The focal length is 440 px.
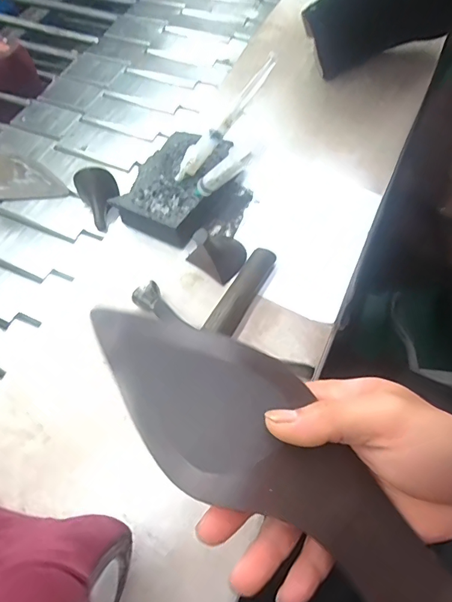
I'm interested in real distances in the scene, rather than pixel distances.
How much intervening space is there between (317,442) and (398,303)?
915mm

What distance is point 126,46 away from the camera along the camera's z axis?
29.85 inches

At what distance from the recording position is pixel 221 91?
0.649 meters

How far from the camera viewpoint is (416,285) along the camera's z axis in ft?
2.784

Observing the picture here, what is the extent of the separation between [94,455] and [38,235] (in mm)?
311

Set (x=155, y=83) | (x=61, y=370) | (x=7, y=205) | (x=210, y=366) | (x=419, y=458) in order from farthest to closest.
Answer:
(x=155, y=83) → (x=7, y=205) → (x=61, y=370) → (x=210, y=366) → (x=419, y=458)

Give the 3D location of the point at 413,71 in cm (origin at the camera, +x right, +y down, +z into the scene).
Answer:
(25.5, -31.1, 60.0)

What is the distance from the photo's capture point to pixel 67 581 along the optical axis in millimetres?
170

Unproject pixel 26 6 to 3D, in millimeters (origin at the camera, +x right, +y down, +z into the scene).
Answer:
(-401, -593, 890)

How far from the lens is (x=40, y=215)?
56.5 centimetres

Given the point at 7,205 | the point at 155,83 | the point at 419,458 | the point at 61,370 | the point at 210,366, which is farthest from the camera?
the point at 155,83

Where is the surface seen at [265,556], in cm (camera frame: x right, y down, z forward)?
(2.0, 12.9, 22.3)

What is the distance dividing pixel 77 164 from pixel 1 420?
366mm

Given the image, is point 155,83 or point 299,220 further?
point 155,83

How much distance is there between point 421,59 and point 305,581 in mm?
651

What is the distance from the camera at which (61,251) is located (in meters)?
0.531

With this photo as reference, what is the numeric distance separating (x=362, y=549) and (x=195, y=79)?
0.679 m

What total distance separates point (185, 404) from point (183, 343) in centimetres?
3.5

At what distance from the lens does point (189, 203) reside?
0.439 meters

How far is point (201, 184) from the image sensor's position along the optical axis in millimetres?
418

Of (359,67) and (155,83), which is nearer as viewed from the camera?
(359,67)

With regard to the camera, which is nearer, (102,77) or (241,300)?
(241,300)

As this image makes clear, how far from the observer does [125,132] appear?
0.643m
